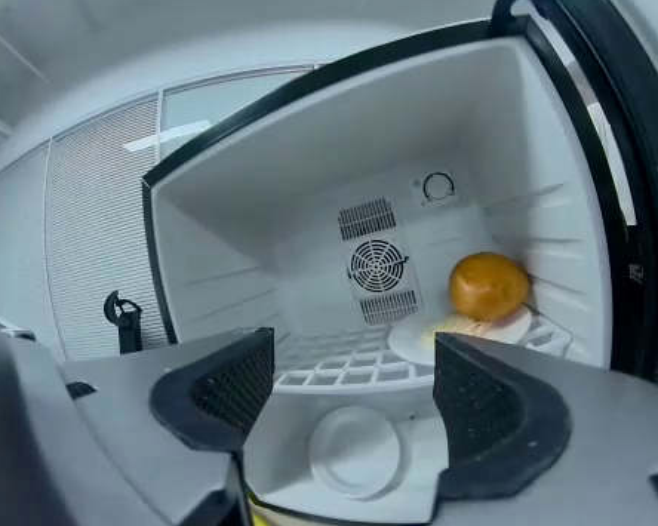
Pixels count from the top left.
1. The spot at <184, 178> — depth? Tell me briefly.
Around 195 mm.
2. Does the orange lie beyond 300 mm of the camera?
No
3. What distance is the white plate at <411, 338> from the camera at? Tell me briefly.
226 mm, roughly.
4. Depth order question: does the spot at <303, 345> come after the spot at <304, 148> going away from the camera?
Yes
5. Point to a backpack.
The camera can't see the backpack from here.
